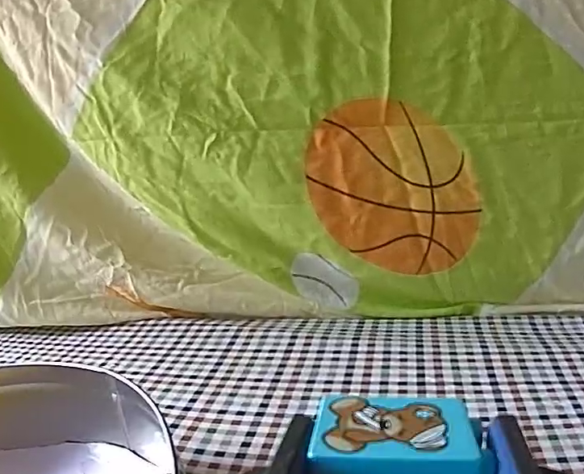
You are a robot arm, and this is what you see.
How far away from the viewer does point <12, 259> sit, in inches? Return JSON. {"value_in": 19.1}
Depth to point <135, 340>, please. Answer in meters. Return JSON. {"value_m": 0.461}
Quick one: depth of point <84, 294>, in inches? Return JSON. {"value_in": 19.5}
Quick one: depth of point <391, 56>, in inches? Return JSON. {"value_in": 15.4}
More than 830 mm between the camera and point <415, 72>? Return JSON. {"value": false}
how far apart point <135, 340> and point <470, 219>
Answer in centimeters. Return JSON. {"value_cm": 33.6}
